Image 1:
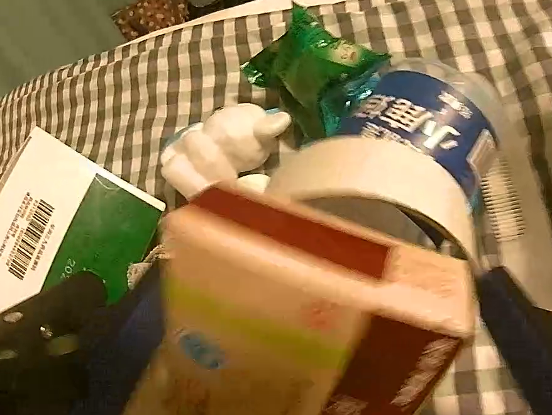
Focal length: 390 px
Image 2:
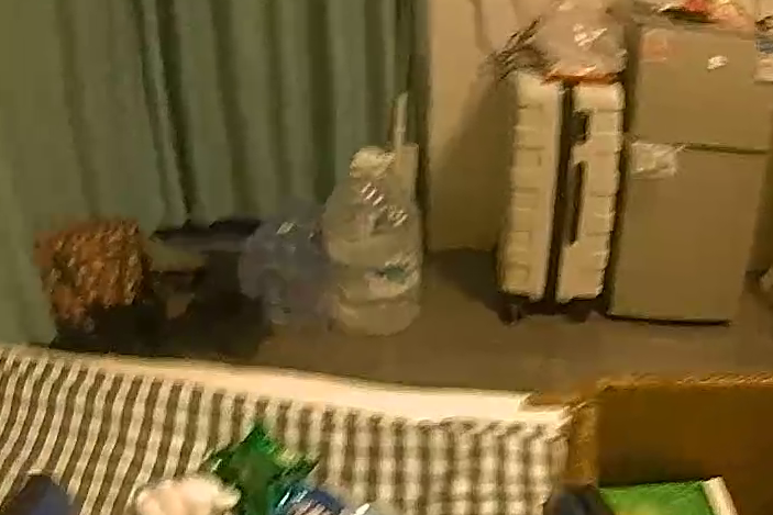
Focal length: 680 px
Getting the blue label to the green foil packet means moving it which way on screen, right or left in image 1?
left
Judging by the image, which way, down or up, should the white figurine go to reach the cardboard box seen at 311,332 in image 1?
down
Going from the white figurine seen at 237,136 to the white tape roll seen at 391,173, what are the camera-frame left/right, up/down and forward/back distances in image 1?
0.066 metres right, 0.016 metres down, 0.075 metres back
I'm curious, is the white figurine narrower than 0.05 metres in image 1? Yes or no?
yes
